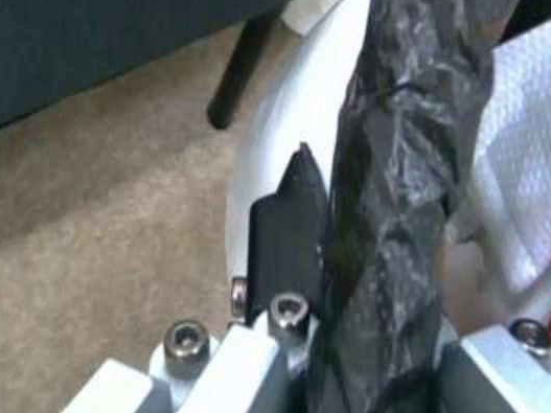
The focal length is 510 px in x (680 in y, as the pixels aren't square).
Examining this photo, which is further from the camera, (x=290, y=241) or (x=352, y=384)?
(x=290, y=241)

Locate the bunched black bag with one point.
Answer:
[400,157]

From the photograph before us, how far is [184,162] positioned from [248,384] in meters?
0.418

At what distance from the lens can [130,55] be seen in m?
0.256

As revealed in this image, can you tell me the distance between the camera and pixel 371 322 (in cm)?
7.9

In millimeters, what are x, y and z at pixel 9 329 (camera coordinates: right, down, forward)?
(-203, 71, 389)

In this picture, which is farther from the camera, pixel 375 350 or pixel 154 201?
pixel 154 201

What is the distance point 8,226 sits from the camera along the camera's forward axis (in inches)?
16.08

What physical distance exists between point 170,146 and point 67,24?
275 millimetres

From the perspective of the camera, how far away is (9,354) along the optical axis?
38.5 cm

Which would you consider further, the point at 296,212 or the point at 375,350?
the point at 296,212

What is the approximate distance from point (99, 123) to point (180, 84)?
0.087 m

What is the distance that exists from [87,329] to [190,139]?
0.165 metres

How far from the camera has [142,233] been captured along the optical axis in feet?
1.481

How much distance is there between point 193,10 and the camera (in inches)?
10.41

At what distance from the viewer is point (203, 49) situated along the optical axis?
1.750 ft

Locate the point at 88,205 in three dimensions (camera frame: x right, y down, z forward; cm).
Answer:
(-16.1, -0.1, 43.9)

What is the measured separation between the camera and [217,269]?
471 millimetres
